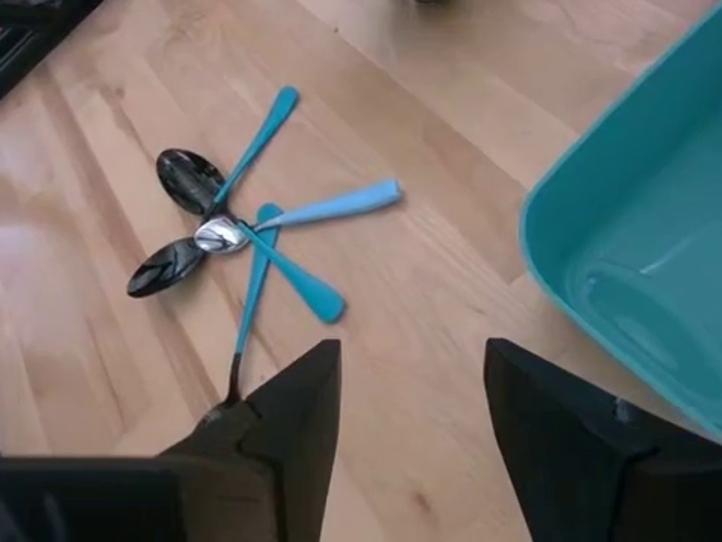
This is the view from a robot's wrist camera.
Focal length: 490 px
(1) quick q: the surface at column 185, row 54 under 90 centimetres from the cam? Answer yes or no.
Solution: yes
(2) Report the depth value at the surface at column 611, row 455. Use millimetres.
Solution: 60 millimetres
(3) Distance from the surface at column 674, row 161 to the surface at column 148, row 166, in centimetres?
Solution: 39.5 centimetres
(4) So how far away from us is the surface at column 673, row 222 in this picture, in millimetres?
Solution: 252 millimetres
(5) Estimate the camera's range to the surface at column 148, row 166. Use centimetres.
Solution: 42.8 centimetres
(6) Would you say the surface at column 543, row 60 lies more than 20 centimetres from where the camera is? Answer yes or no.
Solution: yes
